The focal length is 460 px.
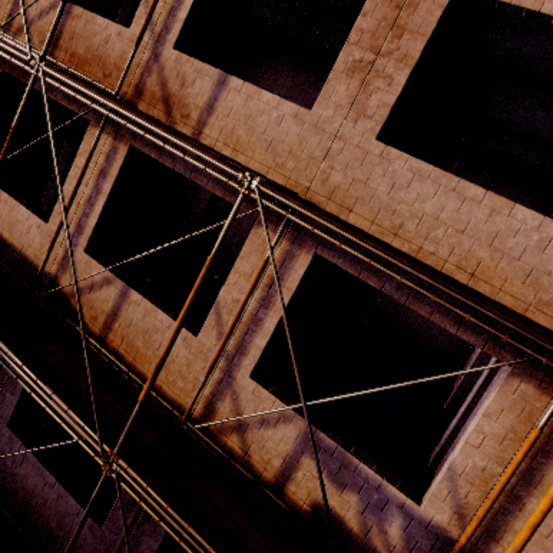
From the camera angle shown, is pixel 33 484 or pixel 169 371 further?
pixel 33 484

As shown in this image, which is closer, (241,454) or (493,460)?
(493,460)

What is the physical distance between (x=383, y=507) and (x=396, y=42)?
251 inches

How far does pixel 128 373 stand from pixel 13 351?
1756mm

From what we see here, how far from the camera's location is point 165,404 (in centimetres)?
754

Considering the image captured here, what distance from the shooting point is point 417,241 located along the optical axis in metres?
6.11

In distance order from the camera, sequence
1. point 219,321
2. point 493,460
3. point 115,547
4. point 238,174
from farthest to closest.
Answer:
point 115,547, point 219,321, point 493,460, point 238,174

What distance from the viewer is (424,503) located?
6.18m

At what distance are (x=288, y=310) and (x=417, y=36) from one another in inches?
169

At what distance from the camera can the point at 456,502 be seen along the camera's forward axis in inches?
237

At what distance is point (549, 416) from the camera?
5.34 m

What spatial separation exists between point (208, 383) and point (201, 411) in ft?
1.60

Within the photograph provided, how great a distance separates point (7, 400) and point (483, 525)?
8.73 meters

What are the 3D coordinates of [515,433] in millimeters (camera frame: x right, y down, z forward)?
(2907, 1892, 5725)

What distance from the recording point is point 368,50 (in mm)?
6299

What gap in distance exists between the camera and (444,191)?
19.5 ft

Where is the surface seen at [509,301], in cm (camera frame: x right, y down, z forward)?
(288, 29, 569)

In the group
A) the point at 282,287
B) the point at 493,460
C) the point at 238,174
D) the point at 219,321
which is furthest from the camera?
the point at 219,321

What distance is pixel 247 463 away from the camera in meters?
7.24

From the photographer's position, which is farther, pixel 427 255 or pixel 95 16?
pixel 95 16

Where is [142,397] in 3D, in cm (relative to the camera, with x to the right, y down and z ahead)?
(-166, 148, 581)

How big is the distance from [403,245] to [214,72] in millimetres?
4180

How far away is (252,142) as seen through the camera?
7076 millimetres
